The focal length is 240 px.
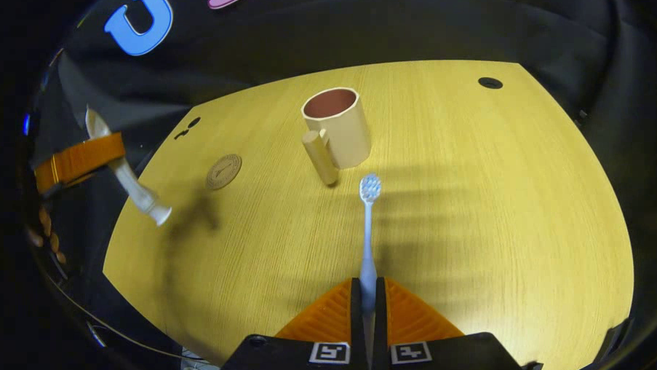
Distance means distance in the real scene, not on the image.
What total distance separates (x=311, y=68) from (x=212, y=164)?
38.3cm

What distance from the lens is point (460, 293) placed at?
0.593 feet

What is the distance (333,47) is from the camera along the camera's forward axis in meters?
0.484

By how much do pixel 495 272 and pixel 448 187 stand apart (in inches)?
5.15

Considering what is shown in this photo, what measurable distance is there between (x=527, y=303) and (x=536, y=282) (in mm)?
28

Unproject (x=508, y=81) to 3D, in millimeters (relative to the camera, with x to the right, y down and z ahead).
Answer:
(372, -252, 342)

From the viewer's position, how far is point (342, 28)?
42.0 centimetres

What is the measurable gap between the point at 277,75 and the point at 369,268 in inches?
25.79

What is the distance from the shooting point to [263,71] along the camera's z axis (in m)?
0.594

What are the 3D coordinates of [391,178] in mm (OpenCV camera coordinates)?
(81, -10, 298)

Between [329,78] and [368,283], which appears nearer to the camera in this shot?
[368,283]

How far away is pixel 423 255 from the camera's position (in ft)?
0.728

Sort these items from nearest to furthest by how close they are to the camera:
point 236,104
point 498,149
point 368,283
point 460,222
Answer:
point 368,283
point 460,222
point 498,149
point 236,104

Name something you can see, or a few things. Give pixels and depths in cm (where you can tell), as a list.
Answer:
- toothbrush [369,230]
- cup [335,123]: 27.0 cm
- round coaster [223,171]: 43.2 cm

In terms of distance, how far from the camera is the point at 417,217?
251 mm

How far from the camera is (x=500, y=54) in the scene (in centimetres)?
36.8

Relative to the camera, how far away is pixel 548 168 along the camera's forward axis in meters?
0.211

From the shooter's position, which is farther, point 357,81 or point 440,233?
point 357,81
